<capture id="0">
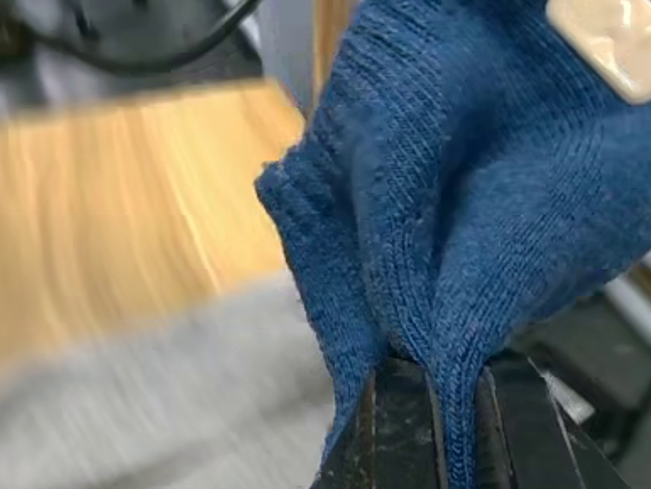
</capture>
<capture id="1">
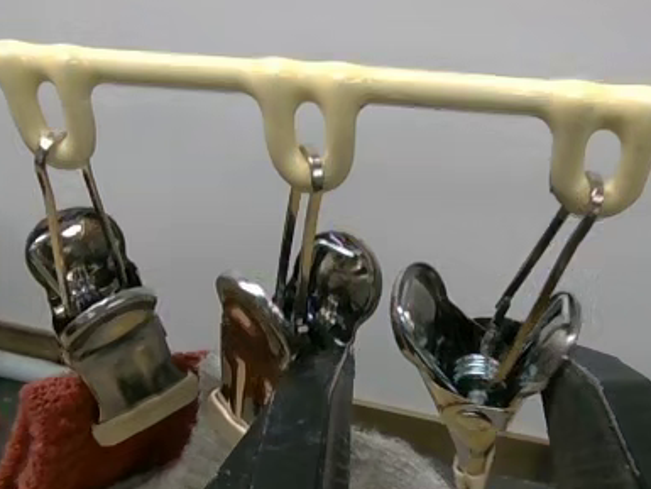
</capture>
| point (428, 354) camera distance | 102 millimetres |
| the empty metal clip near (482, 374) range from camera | 99 millimetres |
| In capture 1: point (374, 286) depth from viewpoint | 107 millimetres |
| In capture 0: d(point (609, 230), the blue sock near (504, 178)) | 18 millimetres |
